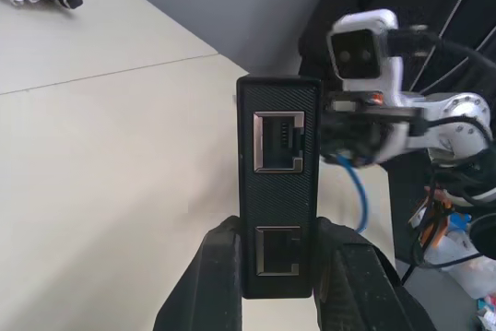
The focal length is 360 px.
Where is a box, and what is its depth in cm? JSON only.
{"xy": [279, 161], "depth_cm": 9.0}
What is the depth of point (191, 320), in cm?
6.2
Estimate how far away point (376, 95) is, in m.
0.280
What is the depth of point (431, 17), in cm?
68.1
